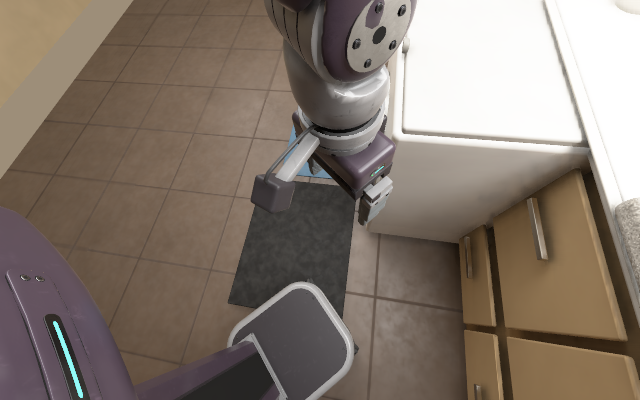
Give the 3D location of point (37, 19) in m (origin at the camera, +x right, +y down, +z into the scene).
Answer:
(-2.541, -1.623, 2.248)

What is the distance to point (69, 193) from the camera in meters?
1.675

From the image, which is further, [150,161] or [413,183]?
[150,161]

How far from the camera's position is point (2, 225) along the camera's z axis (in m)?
0.158

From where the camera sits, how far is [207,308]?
1307 mm

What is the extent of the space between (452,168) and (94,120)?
2.502 metres

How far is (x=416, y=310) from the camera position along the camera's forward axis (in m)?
1.223

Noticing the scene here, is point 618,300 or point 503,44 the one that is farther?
point 503,44

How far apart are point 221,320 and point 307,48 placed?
1.437 metres

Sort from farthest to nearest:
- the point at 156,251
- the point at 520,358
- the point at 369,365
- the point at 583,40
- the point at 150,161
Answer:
1. the point at 150,161
2. the point at 156,251
3. the point at 369,365
4. the point at 520,358
5. the point at 583,40

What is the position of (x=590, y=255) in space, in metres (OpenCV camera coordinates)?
(0.605, 0.124, 0.559)

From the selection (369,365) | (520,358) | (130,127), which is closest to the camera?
(520,358)

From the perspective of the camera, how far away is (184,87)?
78.64 inches

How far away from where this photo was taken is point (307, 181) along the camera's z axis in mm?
1561

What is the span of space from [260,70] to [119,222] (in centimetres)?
147.7

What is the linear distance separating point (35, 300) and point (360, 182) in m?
0.211

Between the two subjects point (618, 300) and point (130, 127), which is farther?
point (130, 127)

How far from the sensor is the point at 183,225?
151.1 centimetres

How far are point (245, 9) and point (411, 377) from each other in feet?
10.105

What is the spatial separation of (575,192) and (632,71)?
321mm

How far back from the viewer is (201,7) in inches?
95.78

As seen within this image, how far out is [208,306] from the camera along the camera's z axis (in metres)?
1.311

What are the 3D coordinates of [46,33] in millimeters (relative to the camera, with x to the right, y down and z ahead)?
(-2539, -1546, 2321)
